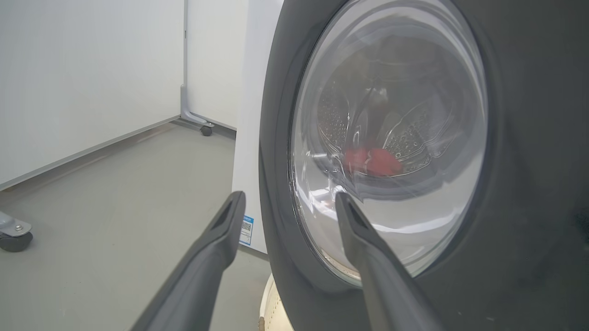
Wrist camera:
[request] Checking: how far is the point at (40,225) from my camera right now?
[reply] About 52.2 centimeters from the camera.
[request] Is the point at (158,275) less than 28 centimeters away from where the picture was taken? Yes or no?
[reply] No
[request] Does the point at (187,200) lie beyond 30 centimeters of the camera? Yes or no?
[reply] Yes
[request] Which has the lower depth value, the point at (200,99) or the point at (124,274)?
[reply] The point at (124,274) is in front.
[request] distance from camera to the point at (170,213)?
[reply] 66.4 centimeters from the camera.
